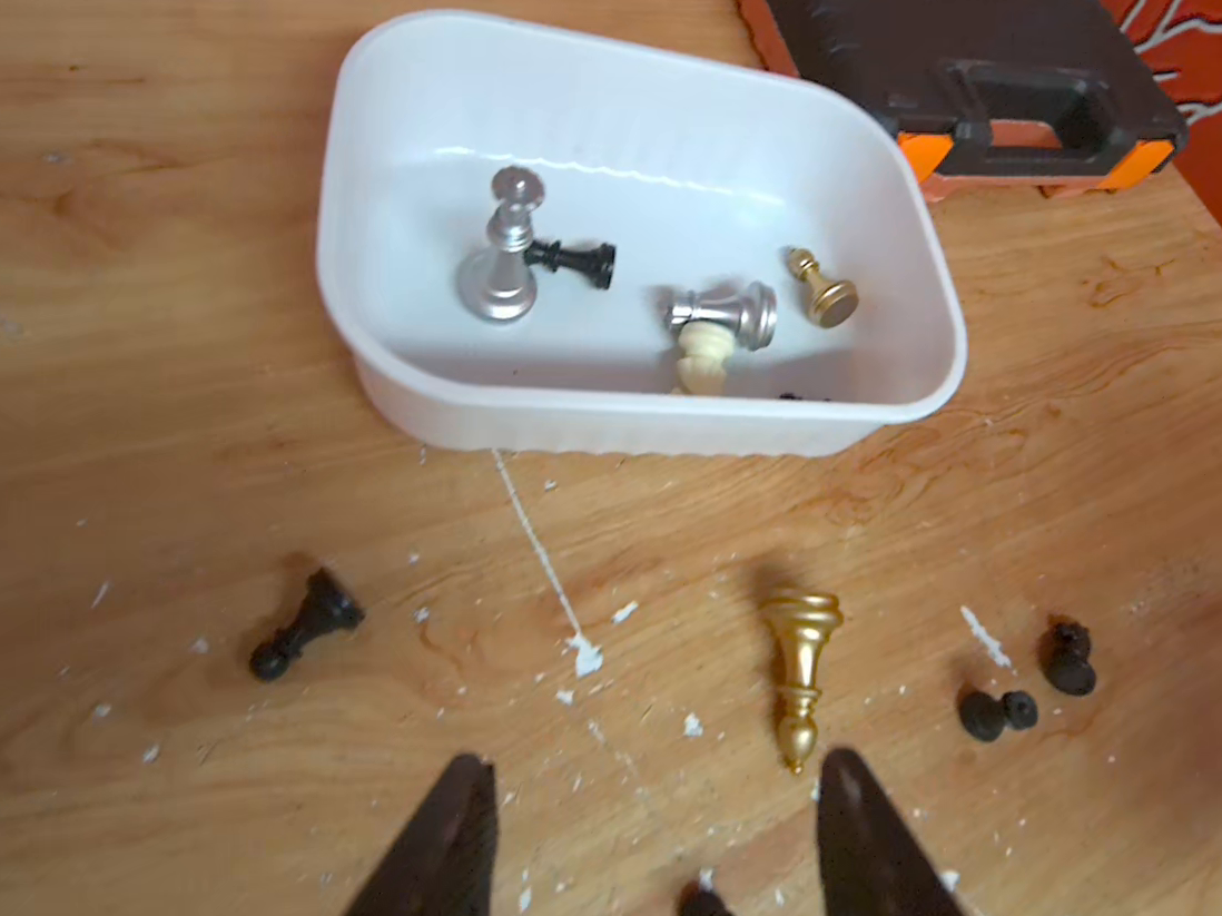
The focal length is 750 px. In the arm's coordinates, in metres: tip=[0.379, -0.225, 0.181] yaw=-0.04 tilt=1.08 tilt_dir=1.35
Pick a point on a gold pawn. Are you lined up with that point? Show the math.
Gold pawn: pixel (799, 614)
Spot straight below the gripper: (480, 843)
Error right in the image ≈ 0.101 m
Error up in the image ≈ 0.066 m
Image right, in the arm's axes = (cos(yaw), sin(yaw)) = (cos(-0.04), sin(-0.04)) = (0.999, -0.040)
Image up, in the arm's axes = (-sin(yaw), cos(yaw)) = (0.040, 0.999)
Move = error right × image right + error up × image up = 0.101 × (0.999, -0.040) + 0.066 × (0.040, 0.999) = (0.104, 0.062) m
Target = tip + move = (0.379, -0.225) + (0.104, 0.062) = (0.483, -0.163) m
Length of the move = √(0.104² + 0.062²) = 0.121 m
Lined up (within 0.02 m)? 0.121 ≥ 0.02, so no
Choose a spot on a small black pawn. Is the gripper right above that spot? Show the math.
Small black pawn: pixel (324, 614)
Spot straight below the gripper: (480, 843)
Error right in the image ≈ -0.056 m
Error up in the image ≈ 0.054 m
Image right, in the arm's axes = (cos(yaw), sin(yaw)) = (cos(-0.04), sin(-0.04)) = (0.999, -0.040)
Image up, in the arm's axes = (-sin(yaw), cos(yaw)) = (0.040, 0.999)
Move = error right × image right + error up × image up = -0.056 × (0.999, -0.040) + 0.054 × (0.040, 0.999) = (-0.054, 0.056) m
Target = tip + move = (0.379, -0.225) + (-0.054, 0.056) = (0.325, -0.169) m
Length of the move = √((-0.054)² + 0.056²) = 0.078 m
Lined up (within 0.02 m)? 0.078 ≥ 0.02, so no
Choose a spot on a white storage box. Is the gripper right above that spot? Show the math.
White storage box: pixel (710, 165)
Spot straight below the gripper: (480, 843)
Error right in the image ≈ 0.075 m
Error up in the image ≈ 0.267 m
Image right, in the arm's axes = (cos(yaw), sin(yaw)) = (cos(-0.04), sin(-0.04)) = (0.999, -0.040)
Image up, in the arm's axes = (-sin(yaw), cos(yaw)) = (0.040, 0.999)
Move = error right × image right + error up × image up = 0.075 × (0.999, -0.040) + 0.267 × (0.040, 0.999) = (0.086, 0.264) m
Target = tip + move = (0.379, -0.225) + (0.086, 0.264) = (0.465, 0.039) m
Length of the move = √(0.086² + 0.264²) = 0.278 m
Lined up (within 0.02 m)? 0.278 ≥ 0.02, so no
